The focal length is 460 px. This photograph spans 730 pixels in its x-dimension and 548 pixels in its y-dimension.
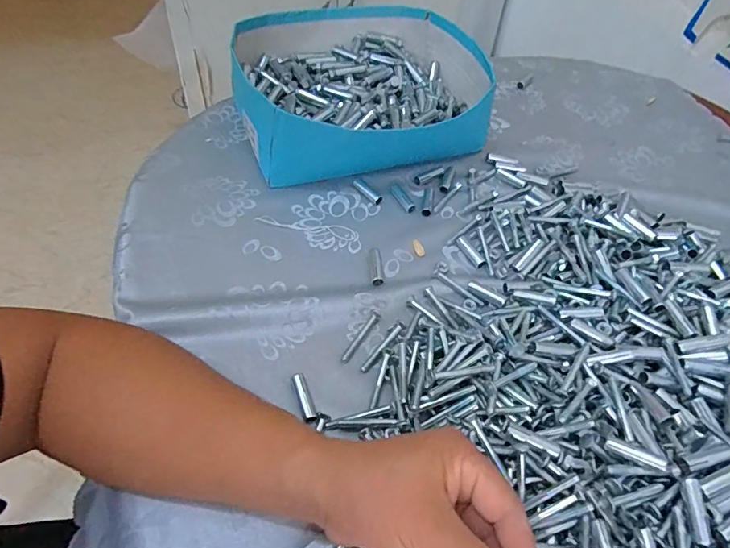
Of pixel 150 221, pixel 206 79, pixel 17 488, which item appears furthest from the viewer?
pixel 206 79

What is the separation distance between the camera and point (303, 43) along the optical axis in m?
0.613

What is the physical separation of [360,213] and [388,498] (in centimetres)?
32.3

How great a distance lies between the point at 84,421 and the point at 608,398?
374mm

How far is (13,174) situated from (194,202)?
135.8cm

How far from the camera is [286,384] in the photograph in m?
0.380

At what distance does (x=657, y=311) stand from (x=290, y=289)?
34.6 cm

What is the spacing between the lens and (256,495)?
10.83 inches

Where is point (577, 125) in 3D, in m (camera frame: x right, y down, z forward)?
(0.305, -0.213, 0.656)

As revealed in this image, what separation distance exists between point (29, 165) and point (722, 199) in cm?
184.4

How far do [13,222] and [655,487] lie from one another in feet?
5.498

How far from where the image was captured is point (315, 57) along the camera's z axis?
0.614m

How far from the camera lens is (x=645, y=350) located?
39.5cm

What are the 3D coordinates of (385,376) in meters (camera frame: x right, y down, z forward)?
(0.017, 0.086, 0.384)

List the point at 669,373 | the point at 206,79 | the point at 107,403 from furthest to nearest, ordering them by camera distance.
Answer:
the point at 206,79 → the point at 669,373 → the point at 107,403

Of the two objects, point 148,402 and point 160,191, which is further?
point 160,191

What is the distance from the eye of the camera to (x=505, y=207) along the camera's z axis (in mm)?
519

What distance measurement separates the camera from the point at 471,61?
0.627 metres

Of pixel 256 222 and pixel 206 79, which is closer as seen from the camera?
pixel 256 222

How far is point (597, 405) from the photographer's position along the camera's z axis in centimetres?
36.6

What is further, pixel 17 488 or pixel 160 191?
pixel 17 488

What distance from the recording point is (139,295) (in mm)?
417

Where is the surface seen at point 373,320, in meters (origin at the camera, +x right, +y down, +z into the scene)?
(0.008, 0.042, 0.418)
